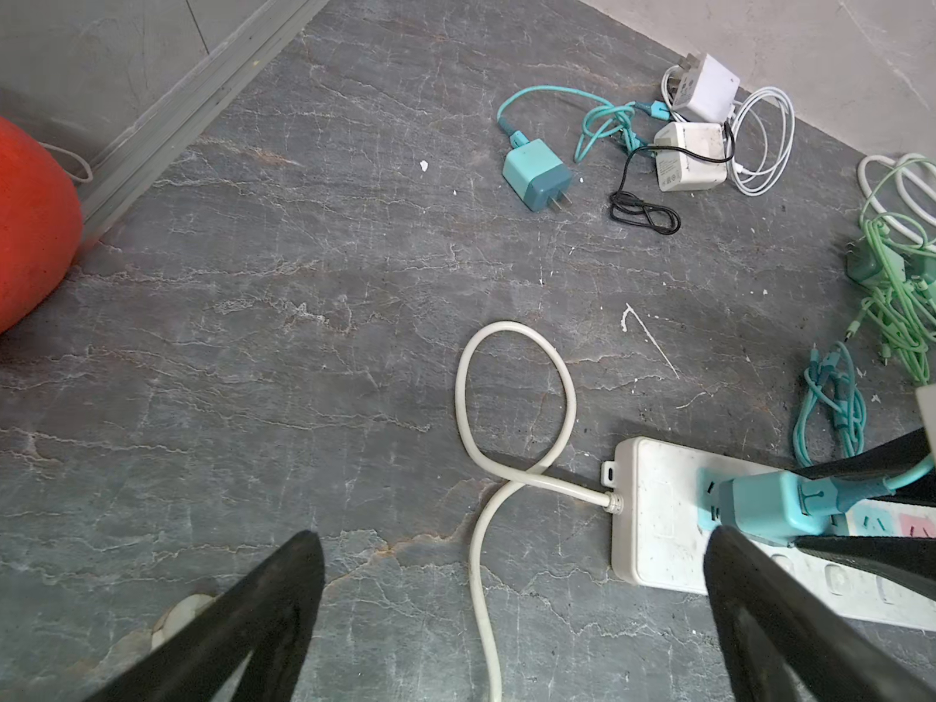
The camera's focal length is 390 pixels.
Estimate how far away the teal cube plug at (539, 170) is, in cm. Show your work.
True size ≈ 4.4 cm
Edges: (515, 192), (556, 156)
Size in pixels = √((556 − 515)² + (192 − 156)²) = 55 px
Distance = focal length × true size / size in pixels = 390 × 4.4 / 55 = 31.2 cm
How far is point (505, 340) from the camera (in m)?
0.288
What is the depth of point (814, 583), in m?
0.248
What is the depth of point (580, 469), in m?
0.267
